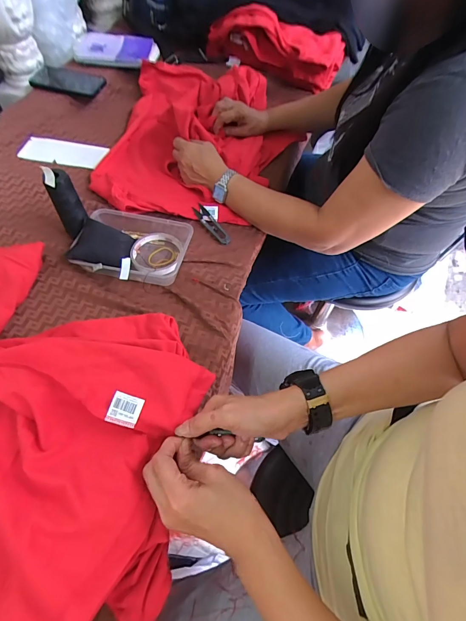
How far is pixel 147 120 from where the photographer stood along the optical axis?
28.35 inches

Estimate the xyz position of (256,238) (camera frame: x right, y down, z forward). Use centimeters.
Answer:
(4.2, -13.2, 59.5)

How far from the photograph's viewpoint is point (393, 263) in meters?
0.65

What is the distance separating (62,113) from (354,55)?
813 mm

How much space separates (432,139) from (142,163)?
0.51 metres

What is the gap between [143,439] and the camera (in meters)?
0.36

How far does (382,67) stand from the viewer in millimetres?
533

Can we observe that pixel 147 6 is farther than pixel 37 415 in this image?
Yes

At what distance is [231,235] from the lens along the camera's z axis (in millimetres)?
583

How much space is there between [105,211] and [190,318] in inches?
9.55

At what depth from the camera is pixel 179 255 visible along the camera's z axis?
53.6cm

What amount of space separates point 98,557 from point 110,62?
985 mm

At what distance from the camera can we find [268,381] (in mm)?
573

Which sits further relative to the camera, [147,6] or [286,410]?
[147,6]

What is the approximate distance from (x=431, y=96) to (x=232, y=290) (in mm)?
346

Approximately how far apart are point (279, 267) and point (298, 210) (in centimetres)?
17.7

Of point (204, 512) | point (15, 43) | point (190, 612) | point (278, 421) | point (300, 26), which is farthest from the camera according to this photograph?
point (300, 26)

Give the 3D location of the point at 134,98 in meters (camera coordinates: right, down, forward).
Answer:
(-0.241, -0.516, 0.793)

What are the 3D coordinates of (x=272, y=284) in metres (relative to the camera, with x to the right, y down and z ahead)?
(0.089, -0.058, 0.737)

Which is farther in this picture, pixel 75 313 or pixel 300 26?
pixel 300 26

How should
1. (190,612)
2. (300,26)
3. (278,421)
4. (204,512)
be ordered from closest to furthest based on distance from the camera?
(204,512) → (278,421) → (190,612) → (300,26)

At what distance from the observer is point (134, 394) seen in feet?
1.22

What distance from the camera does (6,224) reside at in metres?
0.57
